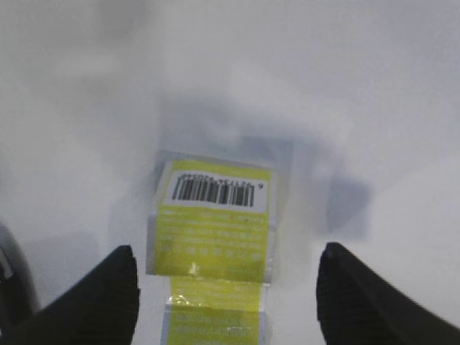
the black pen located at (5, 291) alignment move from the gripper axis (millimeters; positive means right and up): [-81, -25]
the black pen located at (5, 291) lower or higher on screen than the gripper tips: lower
